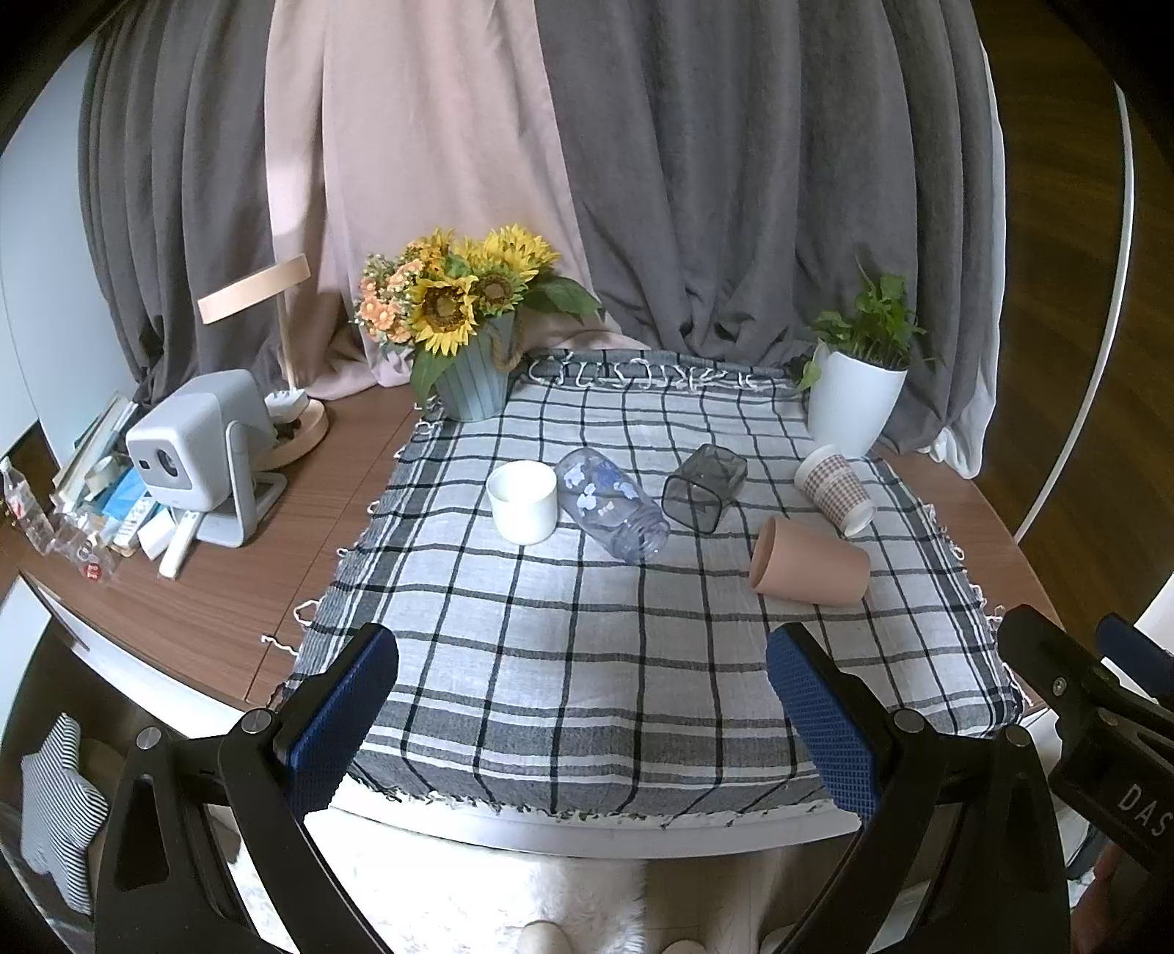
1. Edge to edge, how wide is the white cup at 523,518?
2.5 inches
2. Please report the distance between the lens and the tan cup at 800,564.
14.2 inches
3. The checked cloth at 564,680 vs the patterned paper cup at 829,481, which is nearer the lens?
The checked cloth
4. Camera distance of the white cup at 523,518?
16.9 inches
